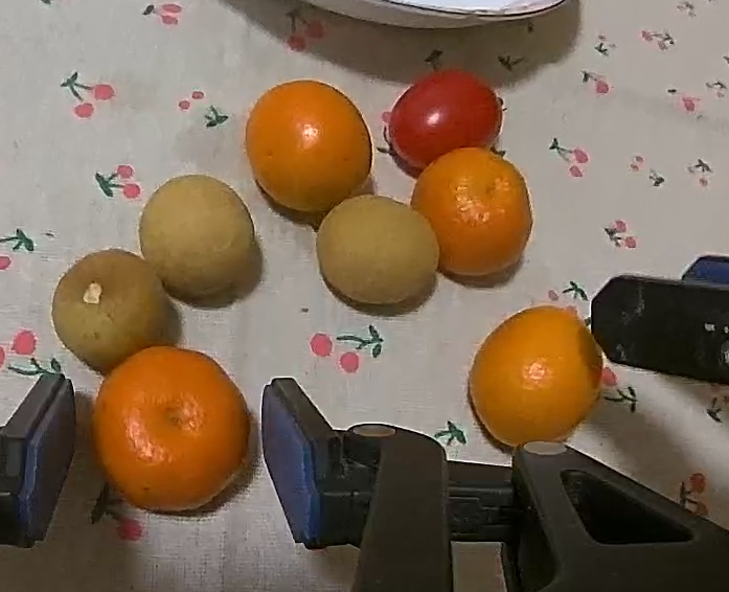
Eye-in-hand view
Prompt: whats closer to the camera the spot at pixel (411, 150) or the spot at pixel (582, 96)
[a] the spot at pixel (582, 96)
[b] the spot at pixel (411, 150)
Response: [b]

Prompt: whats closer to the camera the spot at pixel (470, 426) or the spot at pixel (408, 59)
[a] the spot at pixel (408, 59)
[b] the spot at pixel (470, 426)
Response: [b]

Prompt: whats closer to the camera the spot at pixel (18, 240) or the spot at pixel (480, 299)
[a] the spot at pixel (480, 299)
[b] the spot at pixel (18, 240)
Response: [b]

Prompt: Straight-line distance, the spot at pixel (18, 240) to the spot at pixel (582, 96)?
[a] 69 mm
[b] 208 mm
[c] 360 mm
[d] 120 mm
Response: [b]

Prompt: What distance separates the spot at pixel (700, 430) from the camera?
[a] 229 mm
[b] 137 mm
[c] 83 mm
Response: [a]

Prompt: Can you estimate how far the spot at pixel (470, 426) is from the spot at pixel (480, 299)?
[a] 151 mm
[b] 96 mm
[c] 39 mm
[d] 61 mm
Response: [c]

